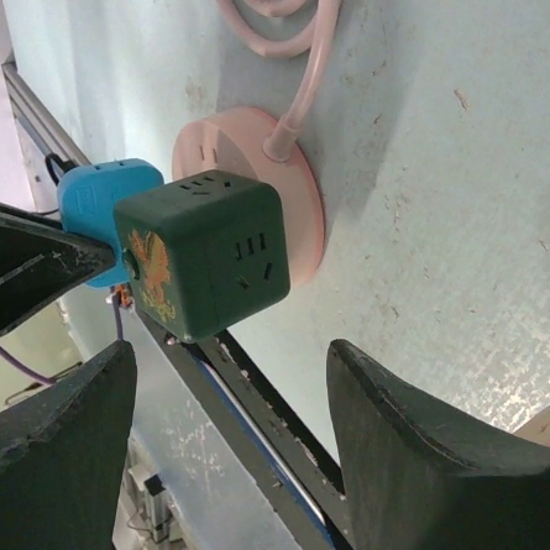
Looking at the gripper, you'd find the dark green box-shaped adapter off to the left in this shot.
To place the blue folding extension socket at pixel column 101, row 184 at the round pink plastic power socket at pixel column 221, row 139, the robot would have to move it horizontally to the right in the image.
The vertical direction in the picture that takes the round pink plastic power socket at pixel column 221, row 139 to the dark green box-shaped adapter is down.
